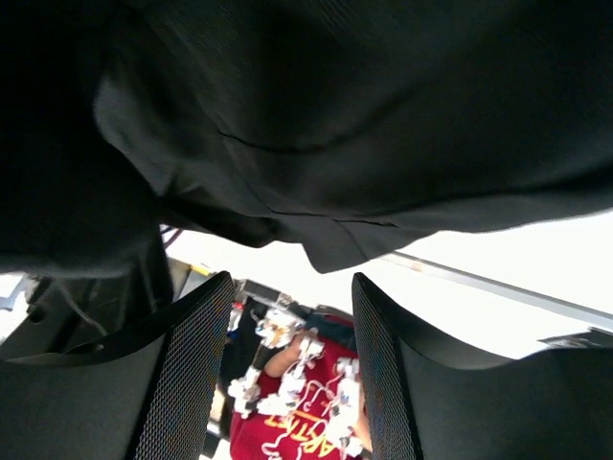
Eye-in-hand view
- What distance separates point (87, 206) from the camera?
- The camera is 114 mm from point (87, 206).
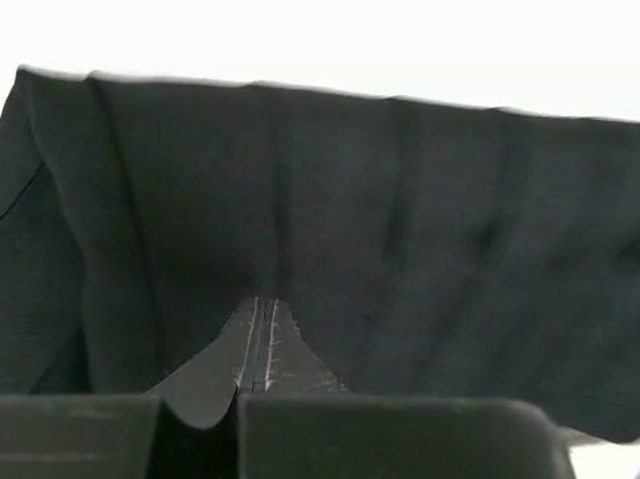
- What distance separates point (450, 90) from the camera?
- The camera is 209 mm from point (450, 90).
